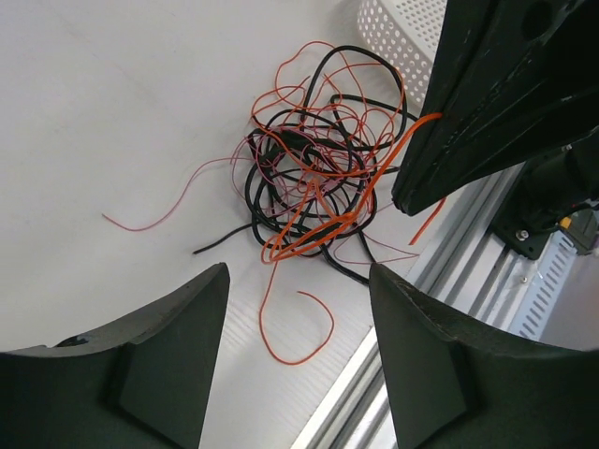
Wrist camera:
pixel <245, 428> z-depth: 315 millimetres
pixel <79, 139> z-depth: 351 millimetres
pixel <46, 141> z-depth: 343 millimetres
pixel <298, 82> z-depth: 437 millimetres
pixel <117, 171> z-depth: 352 millimetres
